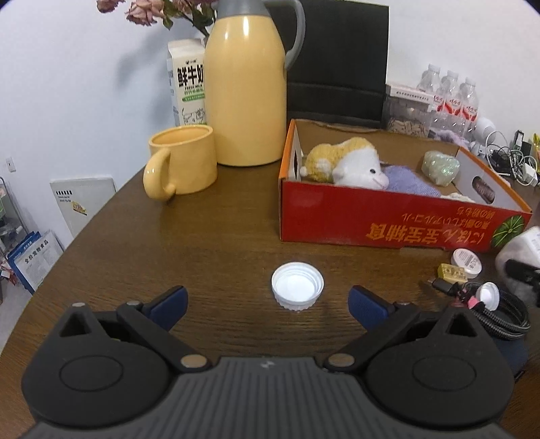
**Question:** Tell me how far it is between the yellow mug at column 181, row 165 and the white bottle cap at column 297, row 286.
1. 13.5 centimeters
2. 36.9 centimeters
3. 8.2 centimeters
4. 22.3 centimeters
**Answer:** 4

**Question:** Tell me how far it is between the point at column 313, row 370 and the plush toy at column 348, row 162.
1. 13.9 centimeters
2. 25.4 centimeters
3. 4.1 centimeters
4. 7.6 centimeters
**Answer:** 2

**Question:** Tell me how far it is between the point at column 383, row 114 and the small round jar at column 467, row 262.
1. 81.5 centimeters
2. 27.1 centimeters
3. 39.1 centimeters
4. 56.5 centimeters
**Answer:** 3

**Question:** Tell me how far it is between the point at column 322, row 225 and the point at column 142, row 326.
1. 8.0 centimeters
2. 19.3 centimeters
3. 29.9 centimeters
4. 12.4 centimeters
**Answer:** 2

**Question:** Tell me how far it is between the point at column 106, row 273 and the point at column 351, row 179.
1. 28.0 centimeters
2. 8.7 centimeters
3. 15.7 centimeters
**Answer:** 1

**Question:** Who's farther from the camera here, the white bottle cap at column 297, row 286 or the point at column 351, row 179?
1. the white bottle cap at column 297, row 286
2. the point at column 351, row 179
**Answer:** 2

